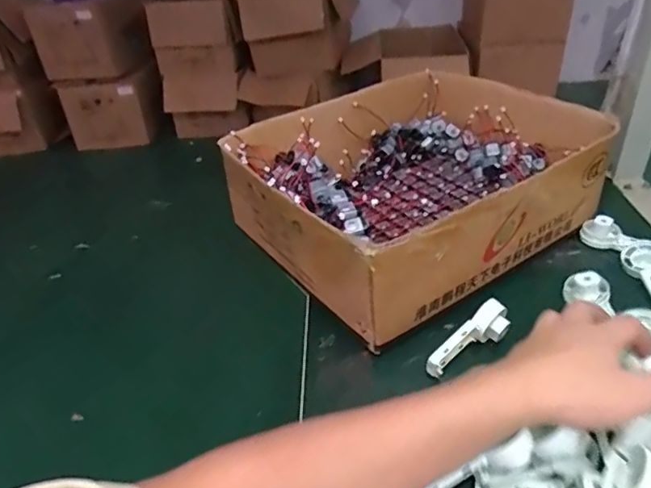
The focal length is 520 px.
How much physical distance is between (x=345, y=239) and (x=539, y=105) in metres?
0.37

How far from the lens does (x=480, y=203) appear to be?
0.44m

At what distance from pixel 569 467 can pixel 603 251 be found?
299 millimetres

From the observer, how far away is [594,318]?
388 millimetres

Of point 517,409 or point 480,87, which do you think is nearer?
point 517,409

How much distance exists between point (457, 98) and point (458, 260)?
1.034 ft

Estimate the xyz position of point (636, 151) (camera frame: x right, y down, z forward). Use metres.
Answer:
(0.403, -0.121, 0.668)

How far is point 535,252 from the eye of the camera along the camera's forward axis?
54.6 cm

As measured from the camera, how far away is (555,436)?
33.8 centimetres

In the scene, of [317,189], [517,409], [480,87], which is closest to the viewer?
[517,409]

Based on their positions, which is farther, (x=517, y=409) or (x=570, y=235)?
(x=570, y=235)

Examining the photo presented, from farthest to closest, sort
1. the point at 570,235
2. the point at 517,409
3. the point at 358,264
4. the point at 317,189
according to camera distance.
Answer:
the point at 570,235
the point at 317,189
the point at 358,264
the point at 517,409

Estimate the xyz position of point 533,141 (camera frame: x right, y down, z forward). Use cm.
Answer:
(25.8, -12.7, 64.1)

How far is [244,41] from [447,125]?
7.638ft

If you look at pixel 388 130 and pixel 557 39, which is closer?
pixel 388 130

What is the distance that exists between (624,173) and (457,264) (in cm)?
37.0

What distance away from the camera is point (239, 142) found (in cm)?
60.5

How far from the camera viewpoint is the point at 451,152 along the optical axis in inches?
27.74

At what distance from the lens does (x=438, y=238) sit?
42.6 centimetres

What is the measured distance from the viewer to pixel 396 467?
30.8 cm

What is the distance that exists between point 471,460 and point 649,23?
0.55 metres

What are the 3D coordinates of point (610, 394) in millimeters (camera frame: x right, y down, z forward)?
(176, 93, 319)

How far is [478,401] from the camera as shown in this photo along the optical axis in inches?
12.45
